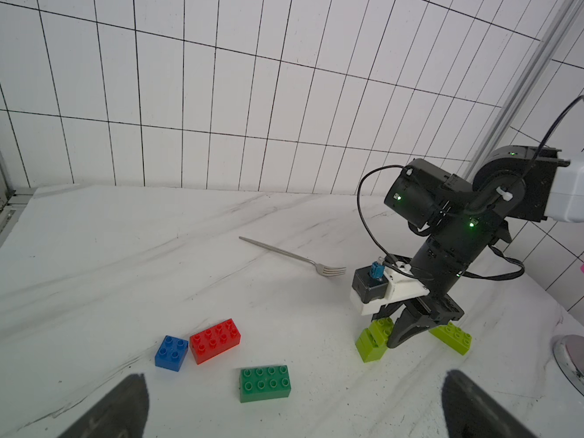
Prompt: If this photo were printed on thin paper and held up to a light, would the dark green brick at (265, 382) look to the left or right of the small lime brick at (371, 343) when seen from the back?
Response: right

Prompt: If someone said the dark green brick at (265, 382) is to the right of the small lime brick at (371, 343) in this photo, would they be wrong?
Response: yes

